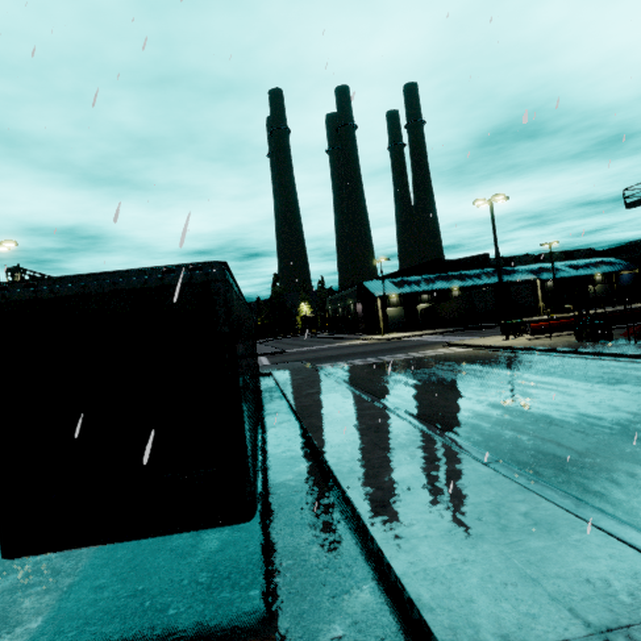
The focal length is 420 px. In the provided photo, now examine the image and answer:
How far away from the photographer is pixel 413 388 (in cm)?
1686

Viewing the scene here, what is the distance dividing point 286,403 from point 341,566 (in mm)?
12259

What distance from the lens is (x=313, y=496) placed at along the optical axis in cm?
793

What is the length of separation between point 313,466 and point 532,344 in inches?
821

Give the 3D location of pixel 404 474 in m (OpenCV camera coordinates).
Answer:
(1.44, 2.68, 7.38)

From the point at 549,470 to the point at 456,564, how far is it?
3.89 meters

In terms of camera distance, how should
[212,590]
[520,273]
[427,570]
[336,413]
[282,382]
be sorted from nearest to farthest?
[427,570], [212,590], [336,413], [282,382], [520,273]

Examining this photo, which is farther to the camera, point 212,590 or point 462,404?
point 462,404

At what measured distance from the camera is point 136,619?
16.0ft

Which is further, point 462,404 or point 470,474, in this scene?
point 462,404

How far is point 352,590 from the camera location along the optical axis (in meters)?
5.10

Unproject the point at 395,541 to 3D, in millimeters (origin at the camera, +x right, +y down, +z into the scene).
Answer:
(910, 2733, 5237)

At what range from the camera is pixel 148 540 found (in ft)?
22.3

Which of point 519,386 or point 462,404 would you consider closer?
point 462,404

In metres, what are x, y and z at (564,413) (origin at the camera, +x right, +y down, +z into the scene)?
(6.19, 2.42, 11.13)

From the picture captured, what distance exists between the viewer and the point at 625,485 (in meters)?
6.80

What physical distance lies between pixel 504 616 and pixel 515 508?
7.20 feet

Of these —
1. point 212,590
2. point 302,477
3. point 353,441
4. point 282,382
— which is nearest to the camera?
point 212,590

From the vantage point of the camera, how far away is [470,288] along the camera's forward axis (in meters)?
66.7

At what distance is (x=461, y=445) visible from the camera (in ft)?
28.0

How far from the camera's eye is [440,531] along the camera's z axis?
5.39m

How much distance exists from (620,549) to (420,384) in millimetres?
12938

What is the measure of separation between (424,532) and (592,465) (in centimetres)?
416
